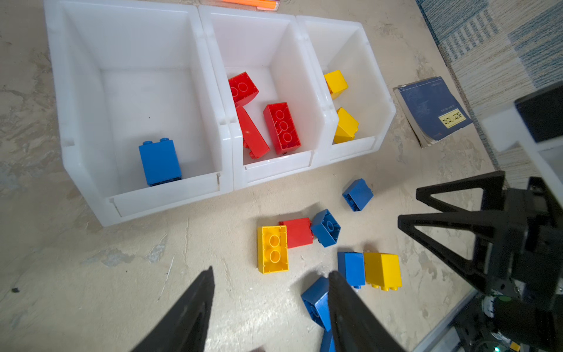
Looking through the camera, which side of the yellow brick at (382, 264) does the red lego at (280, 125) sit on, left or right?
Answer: Left.
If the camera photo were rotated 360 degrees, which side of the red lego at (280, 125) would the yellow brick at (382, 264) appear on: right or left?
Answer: Right.
